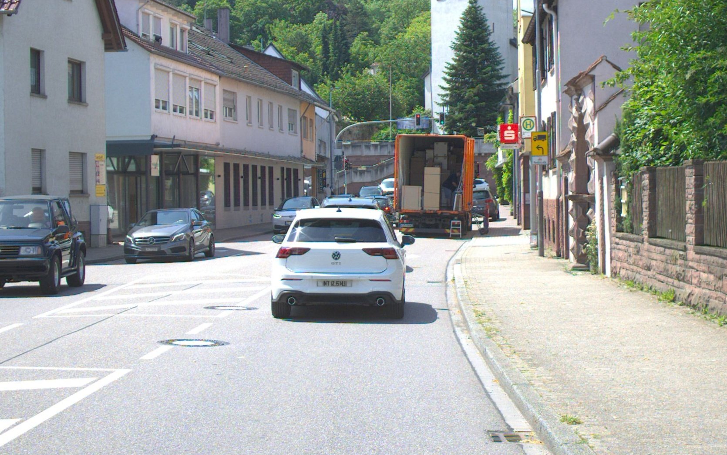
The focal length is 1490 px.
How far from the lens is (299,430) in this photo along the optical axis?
33.1 ft

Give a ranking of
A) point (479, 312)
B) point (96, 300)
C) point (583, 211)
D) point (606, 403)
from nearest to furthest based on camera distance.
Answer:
point (606, 403), point (479, 312), point (96, 300), point (583, 211)

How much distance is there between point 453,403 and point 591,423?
6.57ft

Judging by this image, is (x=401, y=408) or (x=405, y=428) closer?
(x=405, y=428)

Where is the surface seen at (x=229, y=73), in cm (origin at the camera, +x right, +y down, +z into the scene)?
(-577, -655, 6402)

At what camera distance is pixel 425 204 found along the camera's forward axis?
57.0m

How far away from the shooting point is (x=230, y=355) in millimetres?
14854

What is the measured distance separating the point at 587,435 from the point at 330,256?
9643mm

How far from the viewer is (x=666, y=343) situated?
49.5ft

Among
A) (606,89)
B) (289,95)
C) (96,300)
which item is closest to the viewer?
(96,300)

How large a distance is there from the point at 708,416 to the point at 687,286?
32.3 feet

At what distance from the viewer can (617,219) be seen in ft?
91.2

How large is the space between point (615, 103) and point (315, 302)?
12.2 metres

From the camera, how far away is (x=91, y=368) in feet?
44.2

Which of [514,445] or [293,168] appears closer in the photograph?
[514,445]

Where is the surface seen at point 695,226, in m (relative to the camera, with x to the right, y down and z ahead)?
(4.45, -0.01, 20.00)

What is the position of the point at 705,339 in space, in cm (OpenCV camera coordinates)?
(351, 114, 1532)

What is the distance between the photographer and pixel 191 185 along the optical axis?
59.7 meters

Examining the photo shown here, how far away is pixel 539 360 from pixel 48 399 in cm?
470

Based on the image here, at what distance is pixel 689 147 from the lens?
20235mm

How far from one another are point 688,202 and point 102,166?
3080 centimetres

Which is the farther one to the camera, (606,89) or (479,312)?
(606,89)

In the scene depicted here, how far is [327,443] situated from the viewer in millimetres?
9548
